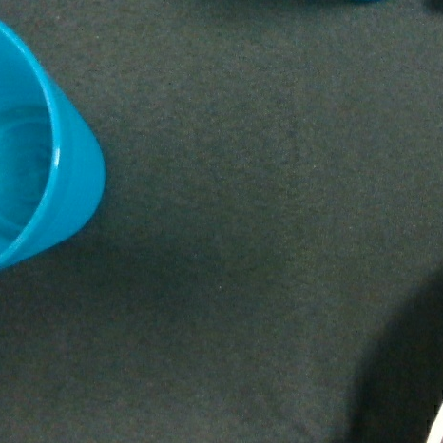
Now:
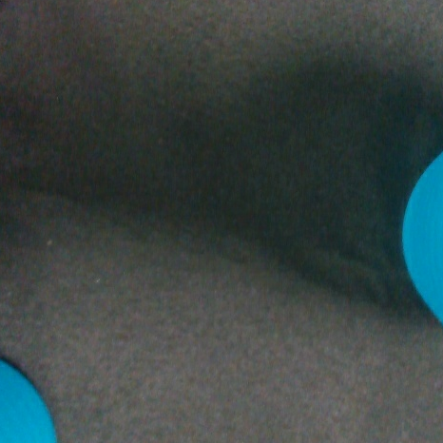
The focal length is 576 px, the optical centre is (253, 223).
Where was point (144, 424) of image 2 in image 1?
[157, 128]
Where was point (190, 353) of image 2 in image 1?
[175, 71]
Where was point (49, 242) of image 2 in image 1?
[58, 20]
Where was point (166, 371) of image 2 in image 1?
[162, 87]
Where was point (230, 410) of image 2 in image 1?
[213, 102]
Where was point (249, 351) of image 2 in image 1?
[215, 59]
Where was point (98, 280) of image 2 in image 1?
[98, 38]
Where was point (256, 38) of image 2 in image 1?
out of view
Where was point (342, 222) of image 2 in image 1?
out of view
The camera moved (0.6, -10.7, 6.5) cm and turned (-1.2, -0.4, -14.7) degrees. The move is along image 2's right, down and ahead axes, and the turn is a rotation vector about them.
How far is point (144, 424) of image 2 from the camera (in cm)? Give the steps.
In image 1: (157, 128)
Lens distortion: small
Without the rotation = (157, 128) rotated by (1.2, 0.4, 14.7) degrees = (190, 95)
Parallax in y = 95 − 424 = -329 px
Pixels from centre = 95 − 223 = -128 px
Depth = (focal length × move down − pixels from centre × move ahead) / parallax = (576 × (-10.7) − (-128) × 6.5) / (-329) = (-6163.2 − (-832)) / (-329) = -5331.2 / (-329) = 16.2 cm
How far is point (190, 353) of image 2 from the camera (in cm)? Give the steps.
In image 1: (175, 71)
Lens distortion: small
Without the rotation = (175, 71) rotated by (1.2, 0.4, 14.7) degrees = (221, 44)
Parallax in y = 44 − 353 = -309 px
Pixels from centre = 44 − 223 = -179 px
Depth = (focal length × move down − pixels from centre × move ahead) / parallax = (576 × (-10.7) − (-179) × 6.5) / (-309) = (-6163.2 − (-1163.5)) / (-309) = -4999.7 / (-309) = 16.2 cm
